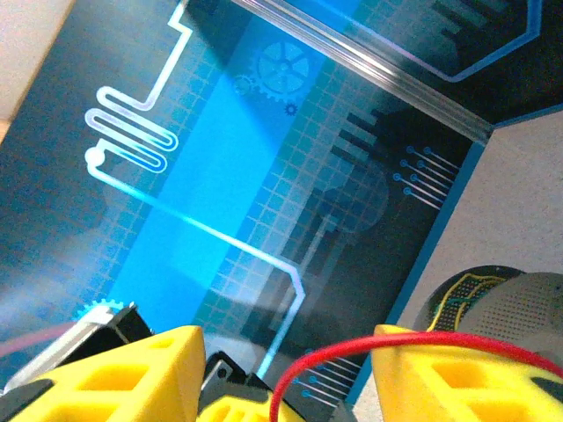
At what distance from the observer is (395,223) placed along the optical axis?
82.0cm

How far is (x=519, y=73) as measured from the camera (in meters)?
0.613

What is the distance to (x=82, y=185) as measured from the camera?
2.418 ft

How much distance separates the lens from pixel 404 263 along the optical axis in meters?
0.827

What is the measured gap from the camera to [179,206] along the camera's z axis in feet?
2.500

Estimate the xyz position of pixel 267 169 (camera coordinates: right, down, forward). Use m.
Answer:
(-0.034, -0.103, 0.782)

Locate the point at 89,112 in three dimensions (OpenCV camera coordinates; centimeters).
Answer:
(-41.6, -22.0, 73.3)

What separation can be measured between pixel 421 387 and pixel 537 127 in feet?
2.492

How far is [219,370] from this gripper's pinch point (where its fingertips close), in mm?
128

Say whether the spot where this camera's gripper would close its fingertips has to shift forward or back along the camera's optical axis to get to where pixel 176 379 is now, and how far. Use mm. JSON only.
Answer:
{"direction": "back", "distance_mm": 21}

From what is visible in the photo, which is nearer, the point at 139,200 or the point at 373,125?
the point at 139,200

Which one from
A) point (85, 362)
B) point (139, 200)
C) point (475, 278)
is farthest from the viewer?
point (139, 200)

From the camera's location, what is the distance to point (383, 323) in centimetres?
82.7

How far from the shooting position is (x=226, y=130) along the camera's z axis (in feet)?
2.522

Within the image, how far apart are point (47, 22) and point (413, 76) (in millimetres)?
901

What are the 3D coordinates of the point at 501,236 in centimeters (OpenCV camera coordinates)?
(37.9, 3.9, 59.1)

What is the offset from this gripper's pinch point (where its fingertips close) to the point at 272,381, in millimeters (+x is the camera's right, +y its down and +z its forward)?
(-26, 354, 707)

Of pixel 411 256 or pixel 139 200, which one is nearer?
pixel 139 200

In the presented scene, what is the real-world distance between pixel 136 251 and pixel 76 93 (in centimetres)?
36.2

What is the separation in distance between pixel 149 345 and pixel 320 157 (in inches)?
29.27

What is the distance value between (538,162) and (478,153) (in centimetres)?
20.3

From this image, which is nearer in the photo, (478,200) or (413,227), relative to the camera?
(478,200)

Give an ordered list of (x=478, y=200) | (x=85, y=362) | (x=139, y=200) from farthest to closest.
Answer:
(x=139, y=200) → (x=478, y=200) → (x=85, y=362)

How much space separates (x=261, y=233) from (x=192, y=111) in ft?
1.024

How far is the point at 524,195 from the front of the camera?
0.587 m

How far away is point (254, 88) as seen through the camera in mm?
773

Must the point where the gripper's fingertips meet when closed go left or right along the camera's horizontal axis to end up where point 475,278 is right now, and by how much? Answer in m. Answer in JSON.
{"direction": "right", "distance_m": 0.203}
